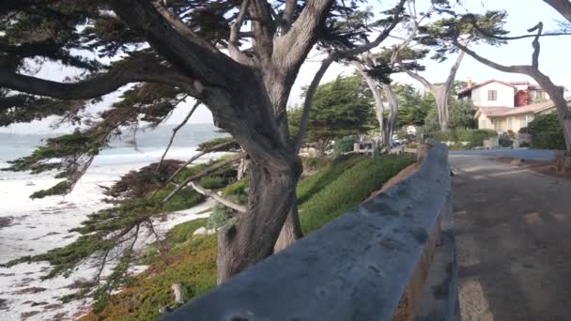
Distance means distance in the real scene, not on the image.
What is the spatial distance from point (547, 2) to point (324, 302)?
13.9 metres

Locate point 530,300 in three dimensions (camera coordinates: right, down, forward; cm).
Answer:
(183, 105, 355)

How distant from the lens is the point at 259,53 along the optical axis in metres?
8.30

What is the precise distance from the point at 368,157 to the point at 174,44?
16448 mm

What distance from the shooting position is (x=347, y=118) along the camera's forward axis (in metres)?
29.8

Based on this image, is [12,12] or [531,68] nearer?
[12,12]

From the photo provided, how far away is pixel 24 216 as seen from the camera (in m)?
29.3

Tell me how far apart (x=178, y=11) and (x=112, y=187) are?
3.55m

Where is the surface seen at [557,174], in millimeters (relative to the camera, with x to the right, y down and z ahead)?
(7011, 351, 12211)

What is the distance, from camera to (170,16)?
6441mm

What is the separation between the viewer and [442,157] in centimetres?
441

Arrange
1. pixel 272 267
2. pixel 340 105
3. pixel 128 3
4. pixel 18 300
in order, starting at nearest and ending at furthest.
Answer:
1. pixel 272 267
2. pixel 128 3
3. pixel 18 300
4. pixel 340 105

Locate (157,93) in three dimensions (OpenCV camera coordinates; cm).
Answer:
(-235, -123, 870)

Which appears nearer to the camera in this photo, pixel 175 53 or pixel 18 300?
pixel 175 53

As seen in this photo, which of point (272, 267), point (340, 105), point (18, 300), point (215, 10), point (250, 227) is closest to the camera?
point (272, 267)

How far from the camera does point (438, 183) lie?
98.1 inches

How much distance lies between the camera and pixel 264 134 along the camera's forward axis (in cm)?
628

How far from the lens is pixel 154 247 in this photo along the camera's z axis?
10898 mm

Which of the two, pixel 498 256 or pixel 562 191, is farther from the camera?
pixel 562 191

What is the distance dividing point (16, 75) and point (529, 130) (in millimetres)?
34966

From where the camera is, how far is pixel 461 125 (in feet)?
153

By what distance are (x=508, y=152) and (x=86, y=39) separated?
22396mm

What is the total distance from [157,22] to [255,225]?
10.9ft
